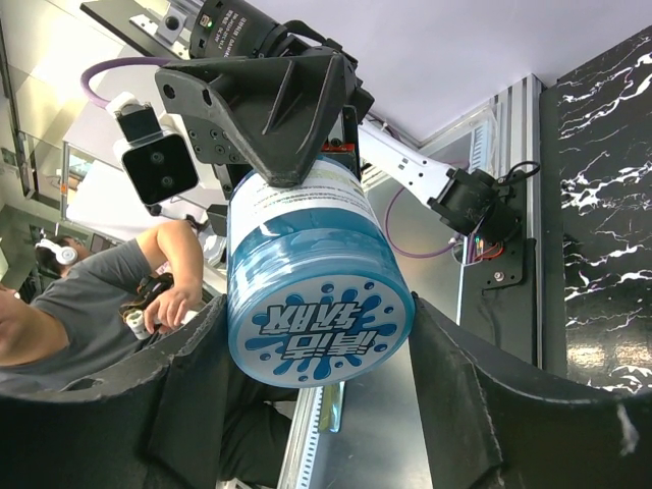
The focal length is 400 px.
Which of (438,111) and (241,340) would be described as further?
(438,111)

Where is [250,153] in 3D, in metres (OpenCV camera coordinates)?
(-0.032, -0.039, 0.162)

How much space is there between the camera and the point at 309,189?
0.482ft

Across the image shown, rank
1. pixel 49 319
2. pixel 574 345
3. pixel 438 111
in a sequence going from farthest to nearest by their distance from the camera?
1. pixel 49 319
2. pixel 438 111
3. pixel 574 345

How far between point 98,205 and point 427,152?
8.046 feet

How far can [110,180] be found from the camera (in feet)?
8.460

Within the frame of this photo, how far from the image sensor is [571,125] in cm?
60.8

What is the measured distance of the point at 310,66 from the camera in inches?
7.43

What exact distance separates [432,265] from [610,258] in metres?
0.306

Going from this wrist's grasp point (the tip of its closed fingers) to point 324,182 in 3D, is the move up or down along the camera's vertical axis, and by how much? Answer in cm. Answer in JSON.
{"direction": "up", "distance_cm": 4.4}

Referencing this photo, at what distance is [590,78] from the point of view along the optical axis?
0.612 metres

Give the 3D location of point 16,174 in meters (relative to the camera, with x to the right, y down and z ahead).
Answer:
(-3.169, -0.750, 3.990)

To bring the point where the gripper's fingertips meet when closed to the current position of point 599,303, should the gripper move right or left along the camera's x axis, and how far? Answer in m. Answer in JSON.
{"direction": "right", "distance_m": 0.324}

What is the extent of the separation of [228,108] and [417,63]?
679 mm

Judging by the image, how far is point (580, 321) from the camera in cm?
48.2

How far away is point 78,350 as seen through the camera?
3.325 ft

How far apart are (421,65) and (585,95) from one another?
292mm

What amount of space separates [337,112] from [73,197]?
294.3 centimetres

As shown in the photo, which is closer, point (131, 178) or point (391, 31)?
point (131, 178)

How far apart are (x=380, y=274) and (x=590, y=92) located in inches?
25.99

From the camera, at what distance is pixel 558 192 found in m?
0.581

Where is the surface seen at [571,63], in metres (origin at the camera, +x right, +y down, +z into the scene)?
(0.418, -0.321, 0.684)

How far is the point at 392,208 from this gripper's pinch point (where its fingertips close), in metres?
0.812

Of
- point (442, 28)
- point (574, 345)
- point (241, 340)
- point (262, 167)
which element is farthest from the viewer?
point (442, 28)

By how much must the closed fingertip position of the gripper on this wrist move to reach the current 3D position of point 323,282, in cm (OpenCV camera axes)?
(0.0, -0.9, -3.0)

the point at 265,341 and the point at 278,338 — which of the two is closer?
the point at 278,338

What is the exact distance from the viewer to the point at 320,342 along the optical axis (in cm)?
14.0
